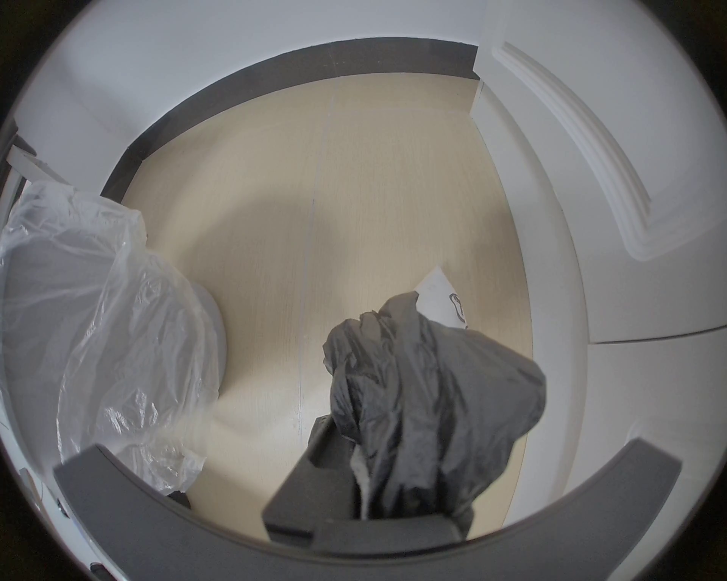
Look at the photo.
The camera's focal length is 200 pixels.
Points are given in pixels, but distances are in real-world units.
Give an estimate of the distance between point (x=390, y=253) and point (x=458, y=255). Tell me briefly. That's roughly 78 mm.
Give an estimate of the distance between point (x=343, y=252) and point (x=247, y=405). Tell me briefly. That's roughly 219 mm.
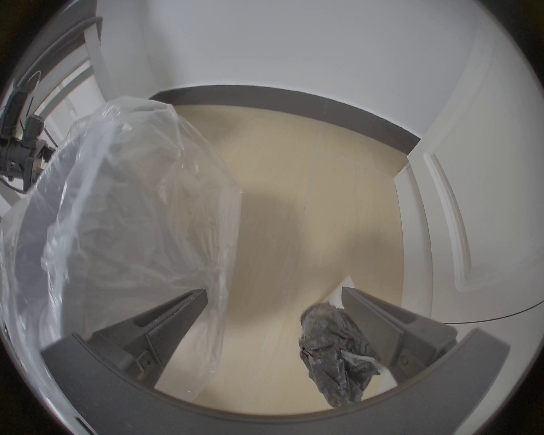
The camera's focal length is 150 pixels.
Give an estimate of the distance between point (x=295, y=200) and point (x=235, y=184). Tell me briefly. That's roughly 141 mm.
Give an estimate of the distance between point (x=297, y=84) and point (x=245, y=309). Tell me briefly. That's roughly 650 mm.
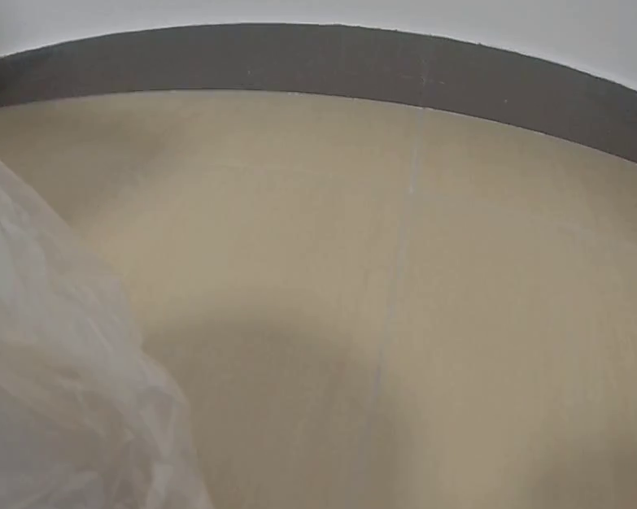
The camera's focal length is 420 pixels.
Give an estimate of the distance between point (x=407, y=224) and point (x=300, y=162). Tell me briefly. That's roughly 141 mm.
Give an estimate of the distance between point (x=544, y=332) and point (x=519, y=211). Tell me briefly. That's roughly 150 mm.
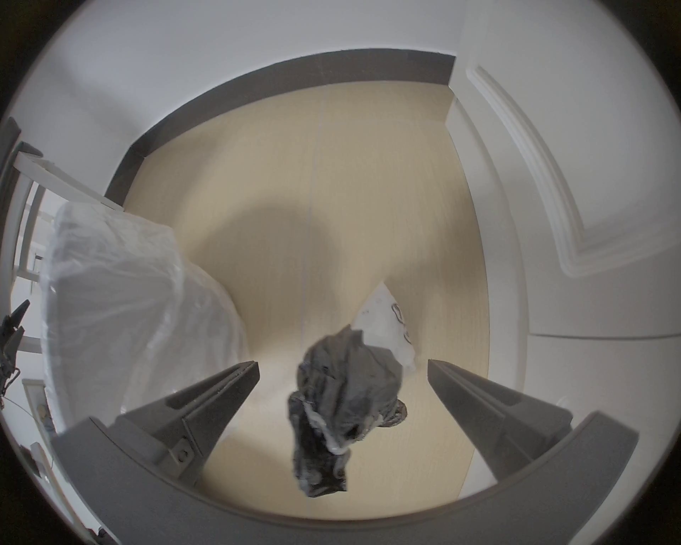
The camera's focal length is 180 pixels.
Give an estimate of the distance between point (x=231, y=194) and point (x=283, y=347). Tell me briefly. That's roughly 298 mm.
Give an estimate of the distance between point (x=418, y=158) and point (x=432, y=145). Tell me briefly. That's roughly 50 mm.
